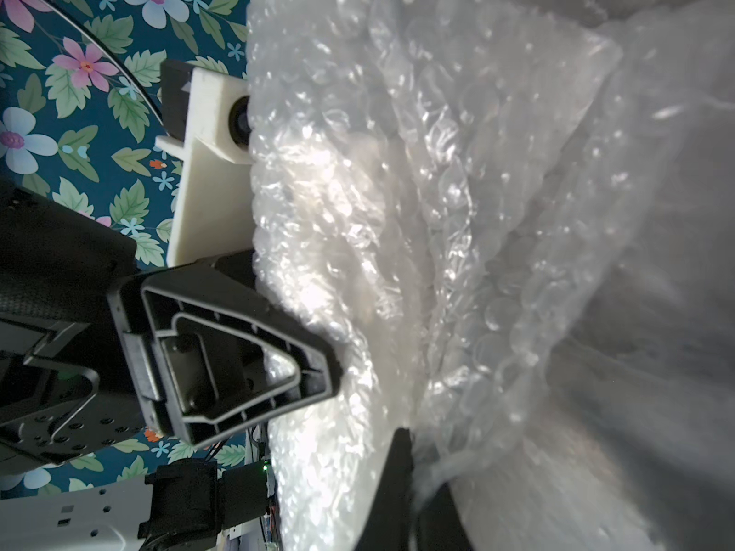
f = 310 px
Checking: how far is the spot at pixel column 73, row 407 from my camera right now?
Roughly 204 mm from the viewpoint.
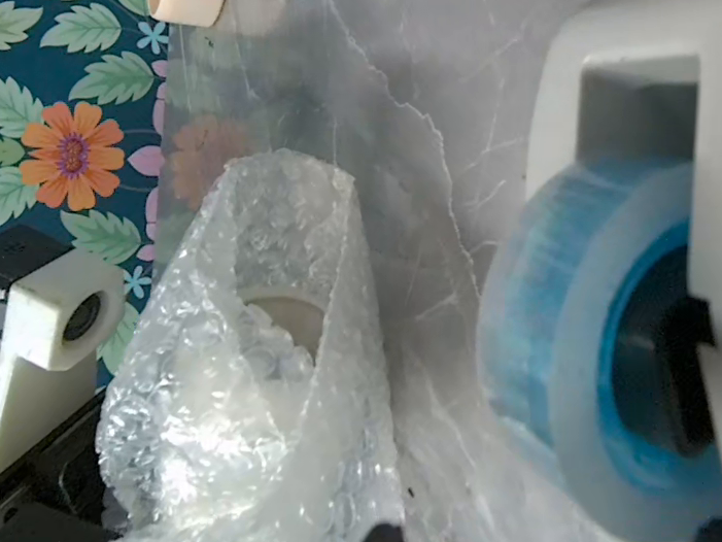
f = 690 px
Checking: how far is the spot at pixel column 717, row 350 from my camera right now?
Roughly 76 mm from the viewpoint.
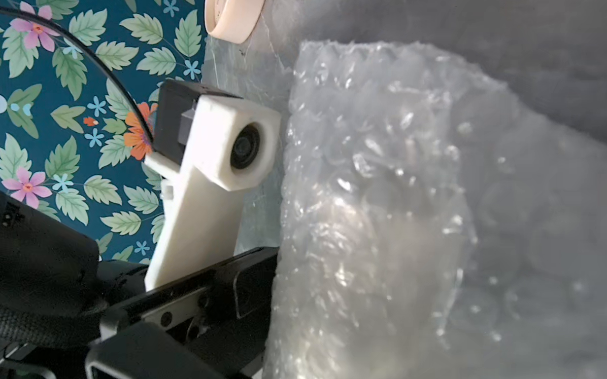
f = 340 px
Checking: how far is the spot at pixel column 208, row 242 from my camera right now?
Roughly 150 mm from the viewpoint.
